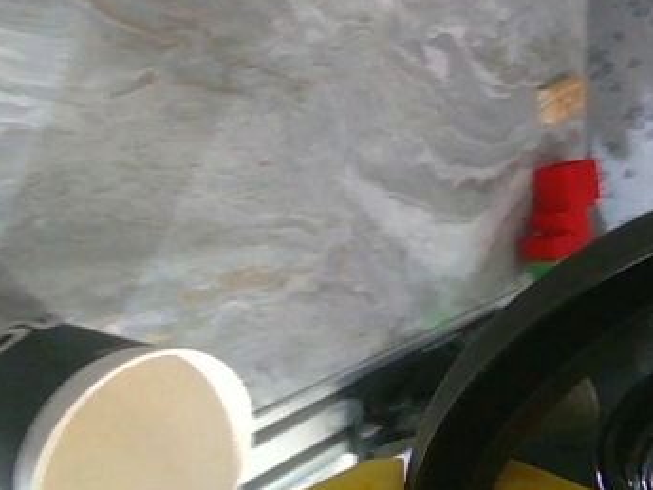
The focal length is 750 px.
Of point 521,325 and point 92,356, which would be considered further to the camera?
point 92,356

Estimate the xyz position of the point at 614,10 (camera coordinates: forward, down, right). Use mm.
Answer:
(736, -245, 299)

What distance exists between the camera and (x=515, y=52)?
1.953ft

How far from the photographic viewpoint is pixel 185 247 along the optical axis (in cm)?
40.8

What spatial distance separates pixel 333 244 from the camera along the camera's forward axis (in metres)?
0.485

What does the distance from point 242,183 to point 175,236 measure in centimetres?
5.0

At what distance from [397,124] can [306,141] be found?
0.084 m

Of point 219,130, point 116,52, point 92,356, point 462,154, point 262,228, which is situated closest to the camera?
point 92,356

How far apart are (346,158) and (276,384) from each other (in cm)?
14.8

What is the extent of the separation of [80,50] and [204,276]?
0.133m

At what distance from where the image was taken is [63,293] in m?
0.366

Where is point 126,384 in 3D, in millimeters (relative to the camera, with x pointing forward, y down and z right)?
(284, 51, -72)

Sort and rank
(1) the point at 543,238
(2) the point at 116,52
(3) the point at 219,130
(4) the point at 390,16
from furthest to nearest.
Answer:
1. (1) the point at 543,238
2. (4) the point at 390,16
3. (3) the point at 219,130
4. (2) the point at 116,52

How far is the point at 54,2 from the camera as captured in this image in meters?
0.339

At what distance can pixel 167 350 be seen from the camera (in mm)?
285

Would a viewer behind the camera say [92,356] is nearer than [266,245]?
Yes

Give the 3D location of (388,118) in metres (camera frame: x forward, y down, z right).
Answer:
(0.501, -0.085, 0.042)

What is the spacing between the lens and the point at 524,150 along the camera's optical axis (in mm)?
631

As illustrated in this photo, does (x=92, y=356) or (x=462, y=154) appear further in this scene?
(x=462, y=154)

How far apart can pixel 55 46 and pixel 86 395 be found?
16.7 cm

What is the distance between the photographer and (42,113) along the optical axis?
0.344m

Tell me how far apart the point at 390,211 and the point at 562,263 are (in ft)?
1.452

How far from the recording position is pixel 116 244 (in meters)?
0.380
